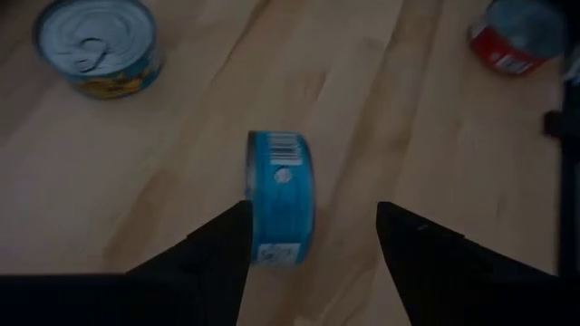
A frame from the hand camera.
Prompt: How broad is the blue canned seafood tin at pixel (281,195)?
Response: ~3.5 centimetres

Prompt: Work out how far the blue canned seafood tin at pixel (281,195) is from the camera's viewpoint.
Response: ~15.0 centimetres

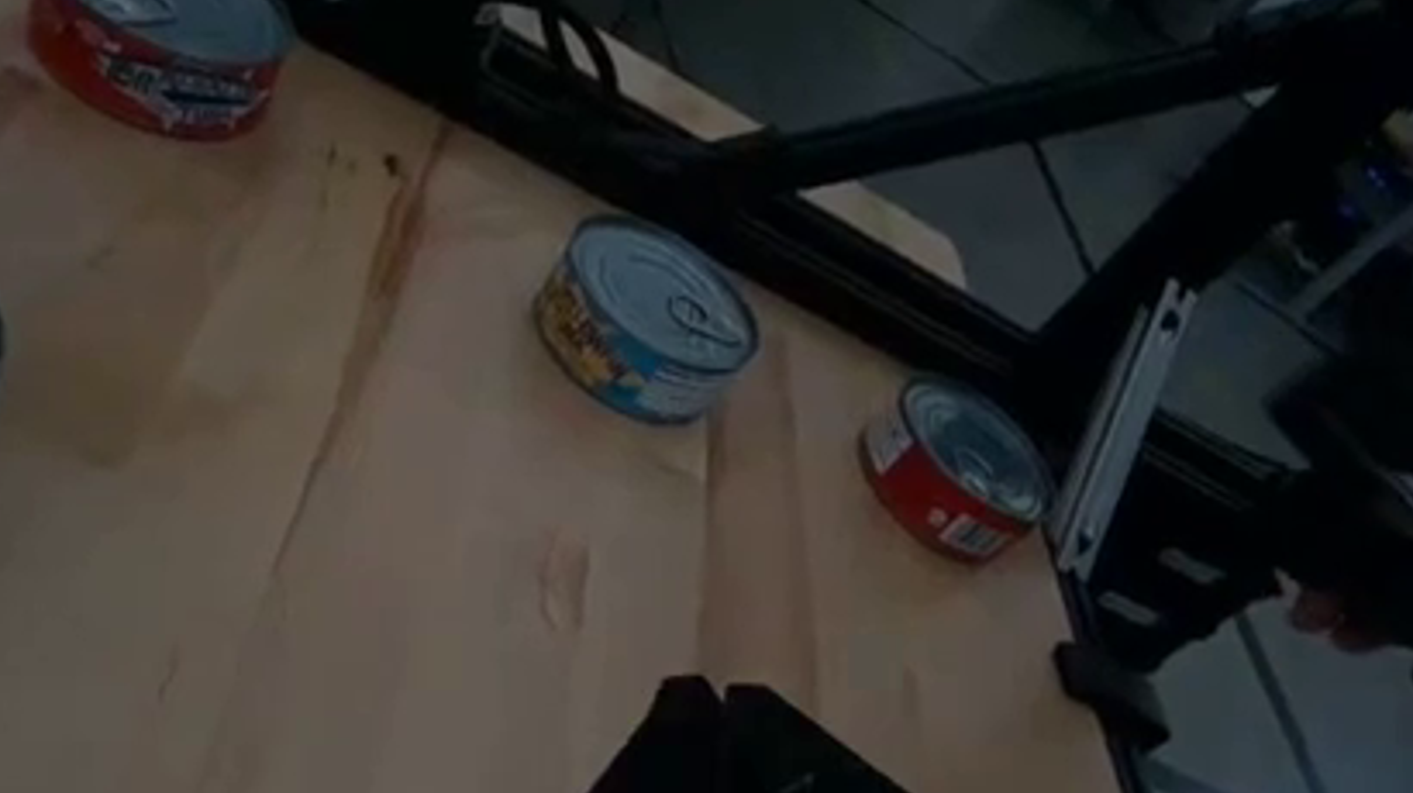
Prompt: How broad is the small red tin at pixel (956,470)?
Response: ~7.8 centimetres

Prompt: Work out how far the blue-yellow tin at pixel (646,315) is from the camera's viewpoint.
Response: ~42.0 centimetres

